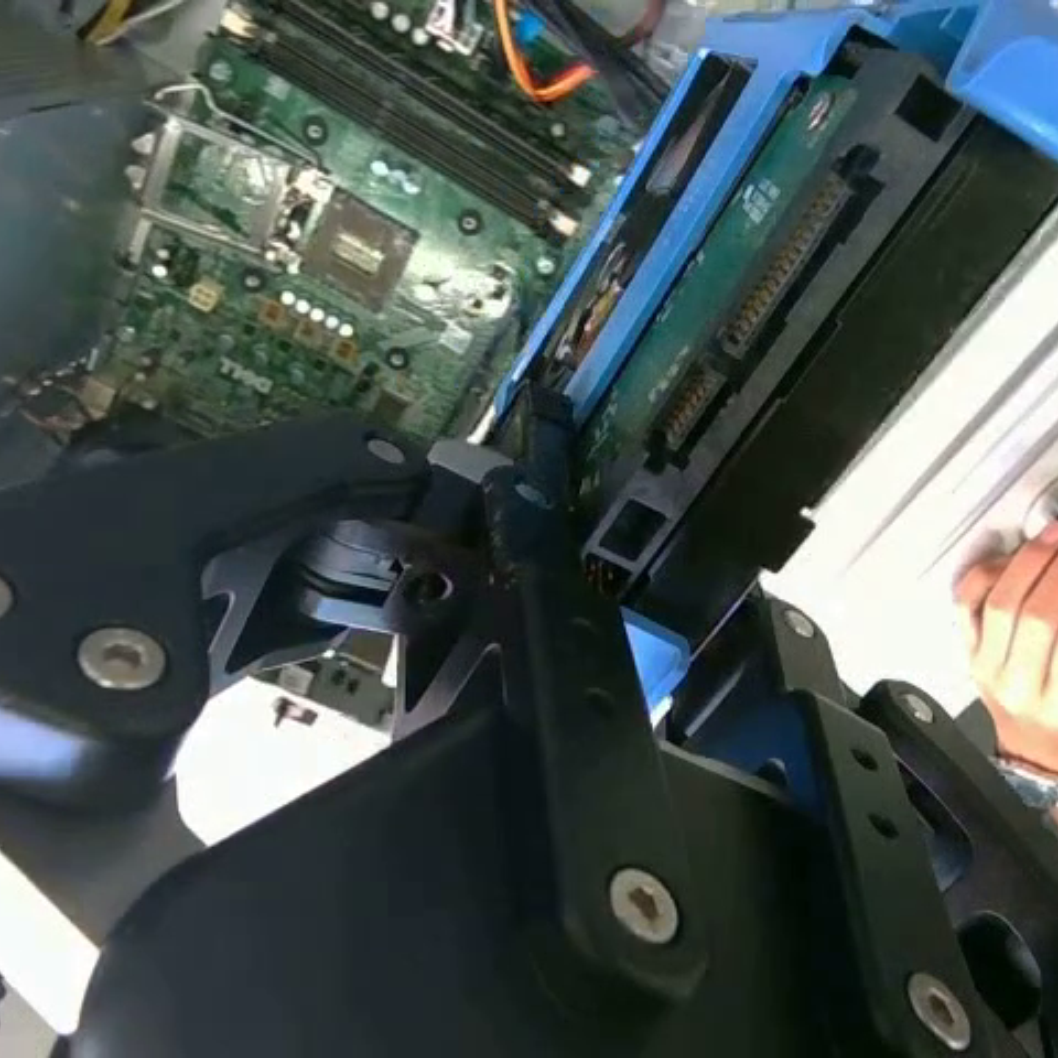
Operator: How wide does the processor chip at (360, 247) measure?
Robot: Around 4.1cm.
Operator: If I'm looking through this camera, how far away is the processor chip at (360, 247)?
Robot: Around 39.6cm.
